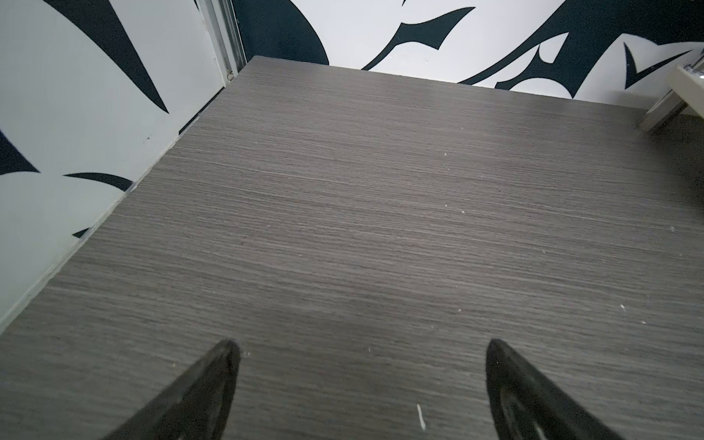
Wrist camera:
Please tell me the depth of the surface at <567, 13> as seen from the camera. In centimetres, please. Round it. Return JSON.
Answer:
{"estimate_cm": 31}
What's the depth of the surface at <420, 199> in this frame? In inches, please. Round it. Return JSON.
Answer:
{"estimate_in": 9}
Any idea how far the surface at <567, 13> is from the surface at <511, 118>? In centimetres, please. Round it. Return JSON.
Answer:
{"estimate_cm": 15}
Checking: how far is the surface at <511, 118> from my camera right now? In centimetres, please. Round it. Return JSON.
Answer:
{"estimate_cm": 31}
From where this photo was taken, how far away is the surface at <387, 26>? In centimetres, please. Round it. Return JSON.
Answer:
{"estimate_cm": 36}
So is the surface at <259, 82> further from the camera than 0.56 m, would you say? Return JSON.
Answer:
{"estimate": false}
